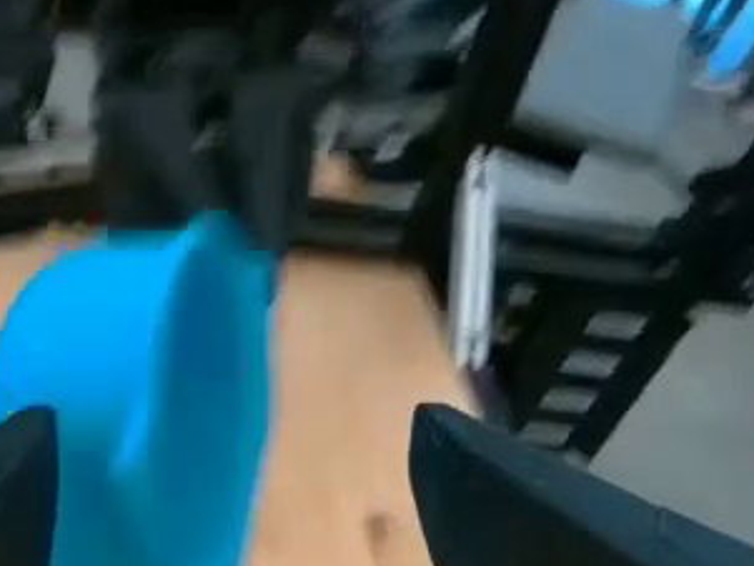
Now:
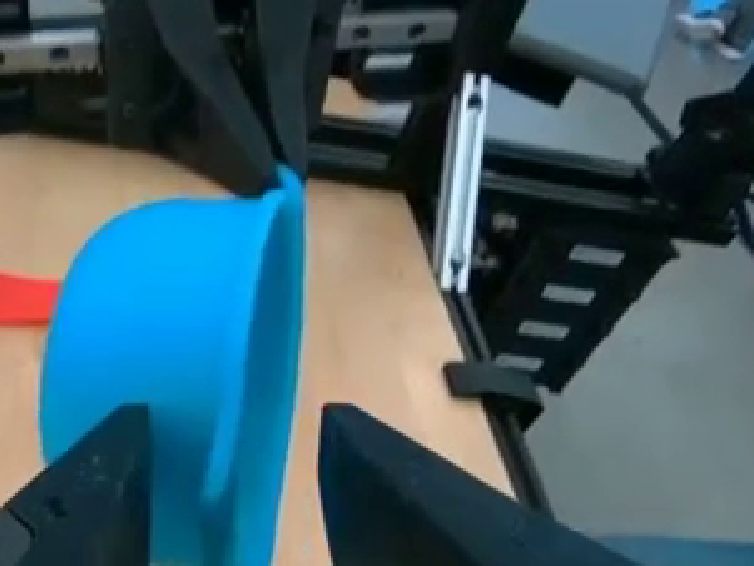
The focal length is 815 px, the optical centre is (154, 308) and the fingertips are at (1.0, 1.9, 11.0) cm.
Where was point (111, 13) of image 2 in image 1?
[100, 131]
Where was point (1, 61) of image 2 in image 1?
out of view
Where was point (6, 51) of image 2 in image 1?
[4, 175]
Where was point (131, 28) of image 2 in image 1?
[115, 147]
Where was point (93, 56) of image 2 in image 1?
[87, 174]
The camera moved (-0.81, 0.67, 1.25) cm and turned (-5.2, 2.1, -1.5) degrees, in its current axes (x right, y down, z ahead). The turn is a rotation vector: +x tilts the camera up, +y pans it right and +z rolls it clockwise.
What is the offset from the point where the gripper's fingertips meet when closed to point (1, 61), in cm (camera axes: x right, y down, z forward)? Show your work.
In image 1: out of view, so can't triangulate
Depth ≈ 25.8 cm
Right of the camera = (x − centre x) × depth / focal length = (1 − 154) × 25.8 / 815 = -4.8 cm
Down from the camera = (y − centre y) × depth / focal length = (61 − 308) × 25.8 / 815 = -7.8 cm
From the fingertips = (right, down, depth) − fingertips = (-4.8, -7.8, 25.8) − (1.0, 1.9, 11.0) = (-5.8, -9.7, 14.8) cm
Is that point where the fingertips would close? no
